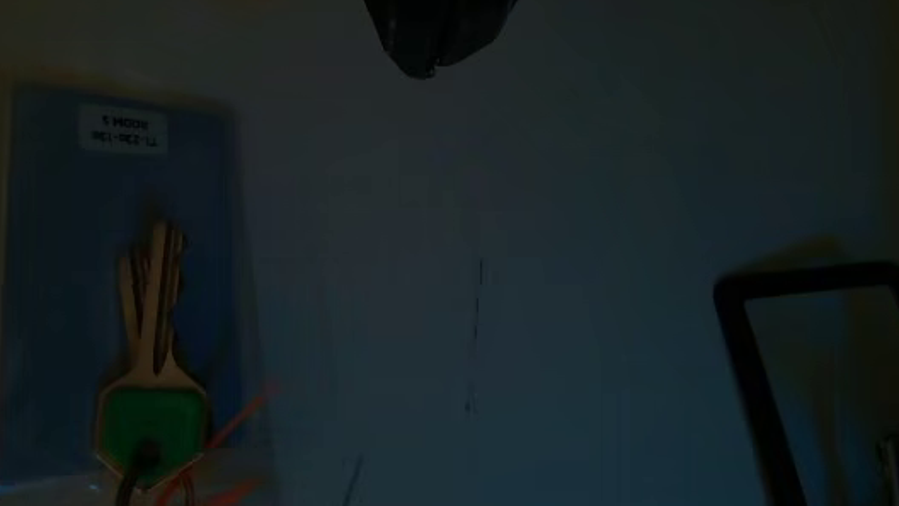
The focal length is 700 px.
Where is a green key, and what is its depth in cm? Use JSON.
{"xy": [157, 404], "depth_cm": 14.1}
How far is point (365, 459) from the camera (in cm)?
16.5
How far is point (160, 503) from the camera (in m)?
0.143
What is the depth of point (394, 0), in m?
0.083
